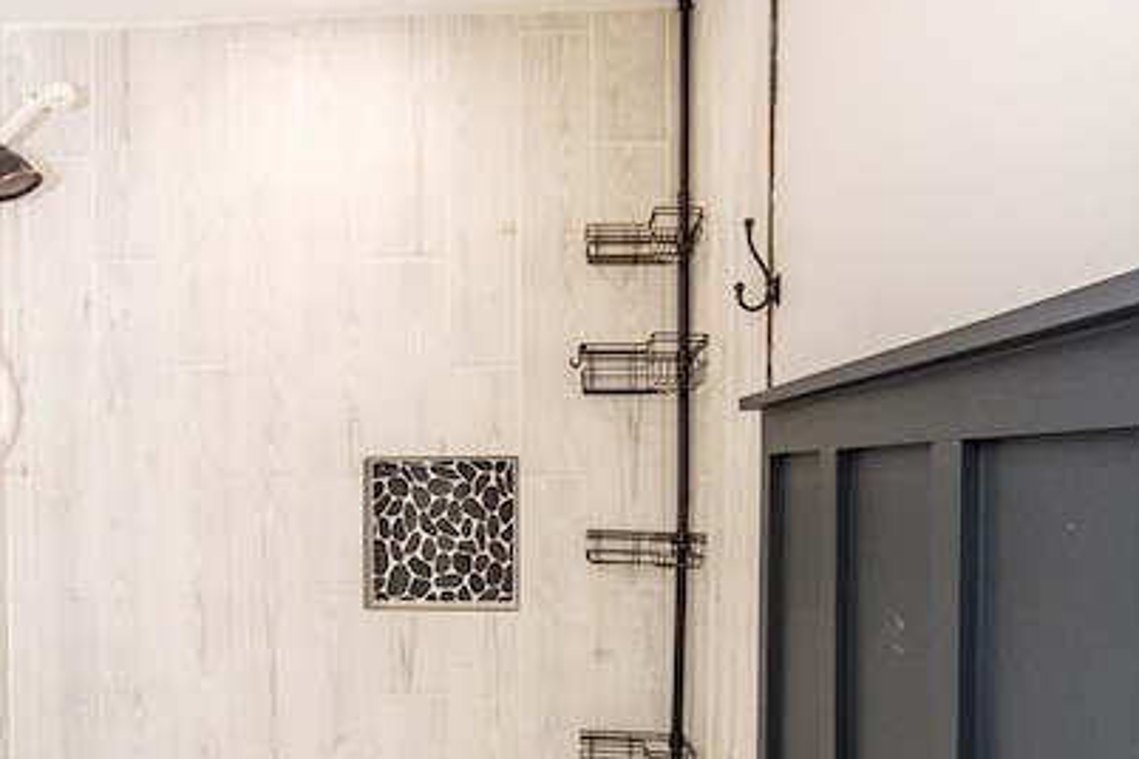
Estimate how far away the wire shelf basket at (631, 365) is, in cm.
253.1
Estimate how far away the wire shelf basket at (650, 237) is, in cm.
251.8
